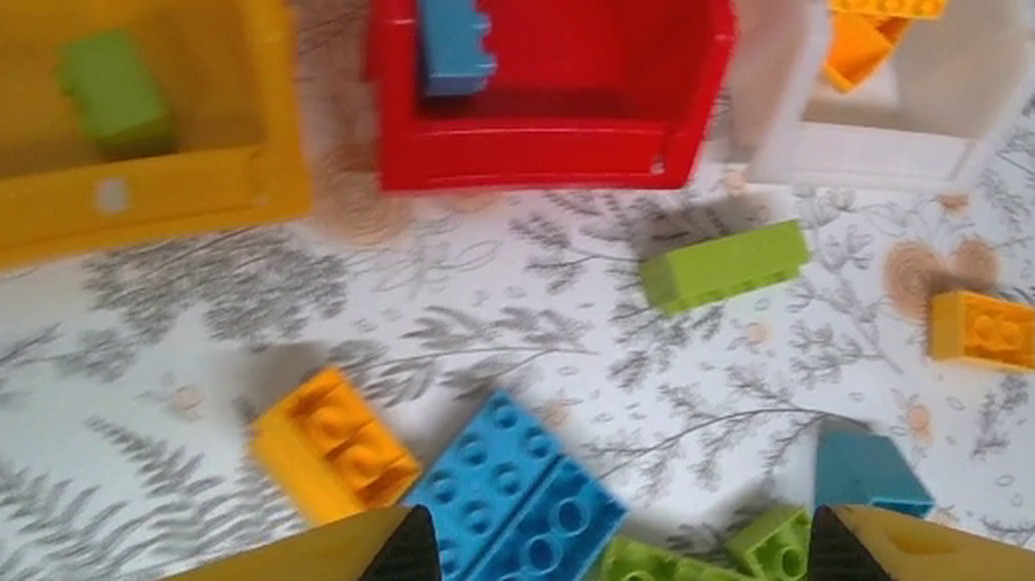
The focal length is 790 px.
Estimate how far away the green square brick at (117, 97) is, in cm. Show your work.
Real size ≈ 2.4 cm
Endpoints: (79, 117), (153, 80)
Apparent size = √((153 - 79)² + (117 - 80)²) = 83 px
Depth = focal length × real size / apparent size = 790 × 2.4 / 83 = 22.8 cm
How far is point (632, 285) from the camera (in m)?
0.326
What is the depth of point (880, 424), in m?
0.357
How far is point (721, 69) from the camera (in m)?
0.282
